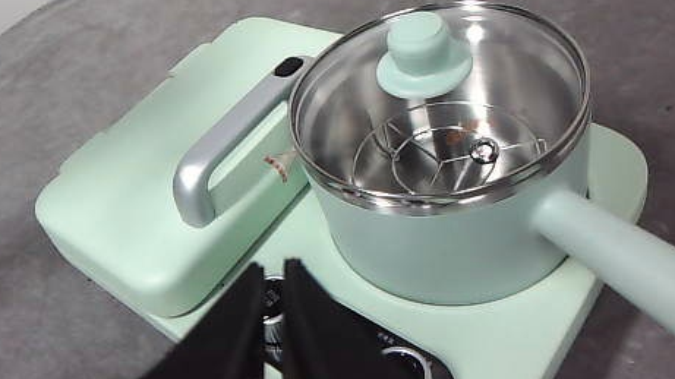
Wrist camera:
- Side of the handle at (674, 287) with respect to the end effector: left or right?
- right
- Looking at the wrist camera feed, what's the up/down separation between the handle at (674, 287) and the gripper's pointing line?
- down: 3.3 inches
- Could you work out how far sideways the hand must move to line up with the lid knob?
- right: 3.0 inches
